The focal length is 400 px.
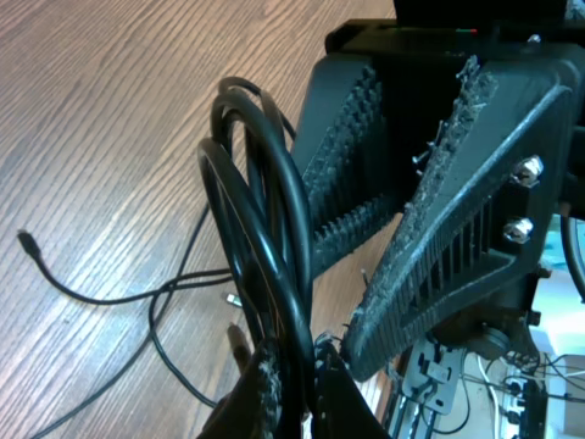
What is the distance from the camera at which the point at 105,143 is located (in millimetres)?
447

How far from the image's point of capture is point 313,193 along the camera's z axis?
0.372 feet

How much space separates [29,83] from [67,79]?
37 millimetres

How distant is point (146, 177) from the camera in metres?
0.450

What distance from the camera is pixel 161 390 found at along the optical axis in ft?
1.280

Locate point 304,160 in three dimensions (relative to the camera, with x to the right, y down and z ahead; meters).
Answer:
(0.003, -0.017, 0.113)

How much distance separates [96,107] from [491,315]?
1.539 ft

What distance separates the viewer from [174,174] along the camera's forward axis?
461 mm

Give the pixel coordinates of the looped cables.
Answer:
(274, 255)

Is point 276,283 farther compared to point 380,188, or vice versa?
point 380,188

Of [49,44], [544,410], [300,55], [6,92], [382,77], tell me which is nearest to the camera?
[382,77]

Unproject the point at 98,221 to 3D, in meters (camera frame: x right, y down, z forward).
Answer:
(-0.203, 0.002, 0.420)

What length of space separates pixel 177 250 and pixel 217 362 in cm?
12.6

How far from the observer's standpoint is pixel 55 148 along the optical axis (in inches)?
16.88

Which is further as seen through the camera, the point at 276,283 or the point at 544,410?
the point at 544,410

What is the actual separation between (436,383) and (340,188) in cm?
41.2

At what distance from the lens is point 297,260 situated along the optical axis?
0.098 m

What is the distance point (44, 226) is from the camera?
1.319ft
